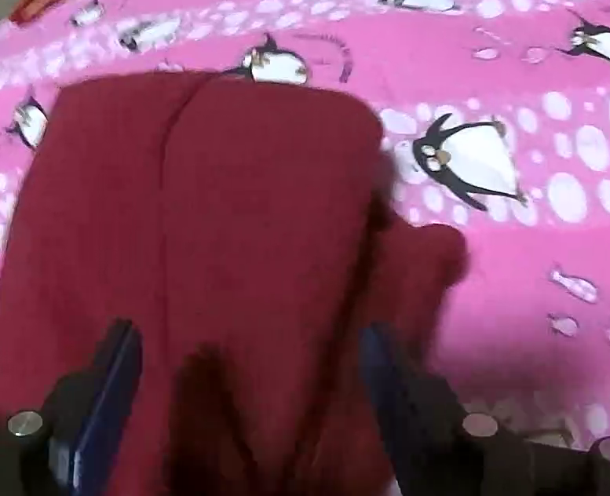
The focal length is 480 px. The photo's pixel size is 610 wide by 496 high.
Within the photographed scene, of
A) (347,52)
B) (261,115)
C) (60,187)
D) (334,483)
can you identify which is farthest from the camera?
(347,52)

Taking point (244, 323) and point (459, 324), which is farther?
point (459, 324)

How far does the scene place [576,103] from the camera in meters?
0.202

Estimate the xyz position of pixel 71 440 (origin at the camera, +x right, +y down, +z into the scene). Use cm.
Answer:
(-3.8, 3.4, 7.0)

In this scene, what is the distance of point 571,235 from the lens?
195 mm

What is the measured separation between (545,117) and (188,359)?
0.192m

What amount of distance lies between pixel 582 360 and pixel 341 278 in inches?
4.38

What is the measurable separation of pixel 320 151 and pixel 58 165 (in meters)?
0.136

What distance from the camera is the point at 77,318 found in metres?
0.188

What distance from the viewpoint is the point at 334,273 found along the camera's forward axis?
16.0cm

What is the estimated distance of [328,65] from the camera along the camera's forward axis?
0.803 ft

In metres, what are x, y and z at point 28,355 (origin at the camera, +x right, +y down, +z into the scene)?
(-0.124, 0.053, 0.191)

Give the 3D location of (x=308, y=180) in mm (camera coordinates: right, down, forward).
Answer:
(1, -24, 169)

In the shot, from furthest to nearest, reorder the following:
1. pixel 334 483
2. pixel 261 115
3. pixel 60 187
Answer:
pixel 60 187
pixel 261 115
pixel 334 483

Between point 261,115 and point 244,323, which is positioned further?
point 261,115

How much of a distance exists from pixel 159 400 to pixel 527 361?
142 millimetres

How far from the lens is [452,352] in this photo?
0.614ft

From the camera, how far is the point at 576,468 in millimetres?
72

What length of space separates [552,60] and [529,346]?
0.147m

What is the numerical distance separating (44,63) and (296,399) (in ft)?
1.119

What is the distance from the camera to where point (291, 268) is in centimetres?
16.1

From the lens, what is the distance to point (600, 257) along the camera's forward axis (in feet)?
0.614

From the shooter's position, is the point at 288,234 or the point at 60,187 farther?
the point at 60,187
